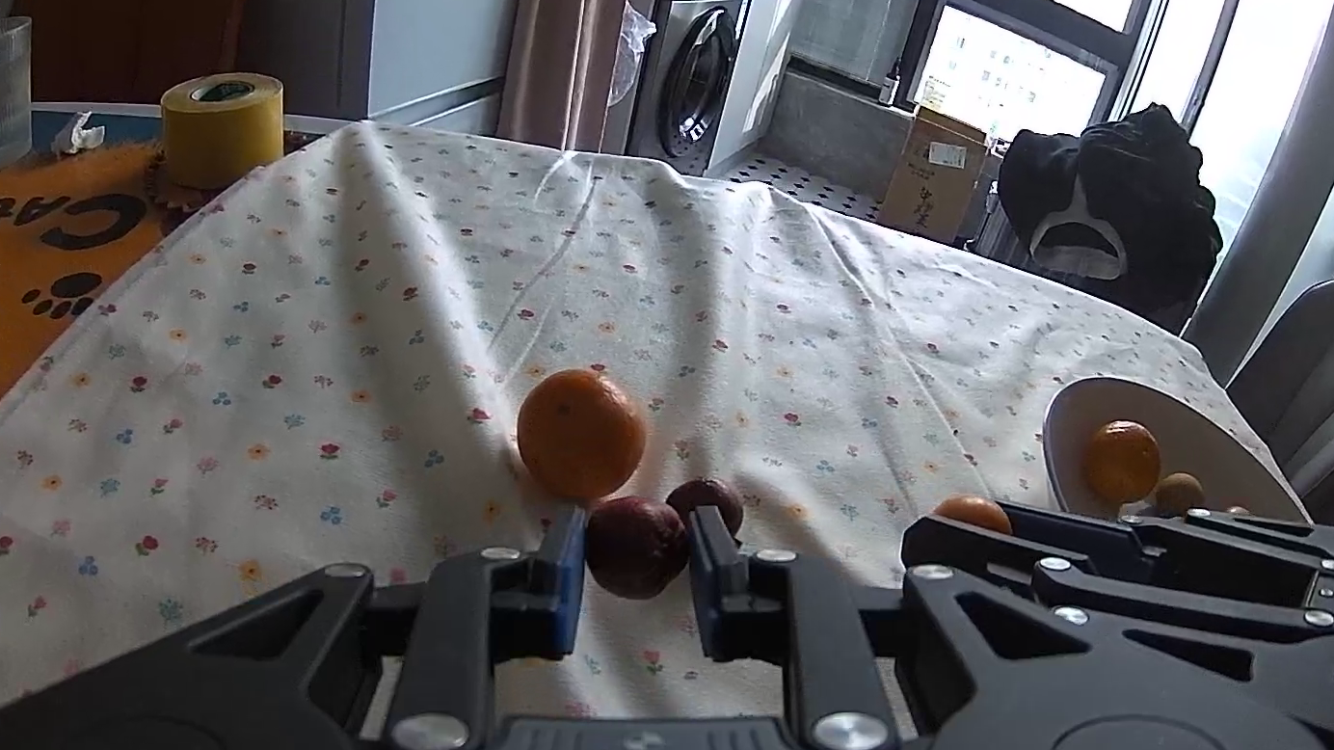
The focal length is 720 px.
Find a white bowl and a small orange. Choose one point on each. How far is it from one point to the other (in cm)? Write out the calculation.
White bowl: pixel (1191, 442), depth ≈ 30.0 cm
Small orange: pixel (581, 434), depth ≈ 22.6 cm
Difference across the image ≈ 31.6 cm
Depth difference = 30.0 - 22.6 = 7.4 cm
Straight-line distance = √(difference across the image² + depth difference²) = √(31.6² + 7.4²) = 32.5 cm
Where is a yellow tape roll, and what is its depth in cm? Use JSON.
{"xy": [223, 125], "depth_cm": 34.7}
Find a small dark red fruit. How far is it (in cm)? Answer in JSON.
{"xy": [635, 538], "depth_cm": 13.3}
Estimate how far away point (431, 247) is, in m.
0.328
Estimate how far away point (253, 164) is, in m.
0.370
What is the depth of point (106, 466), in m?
0.194
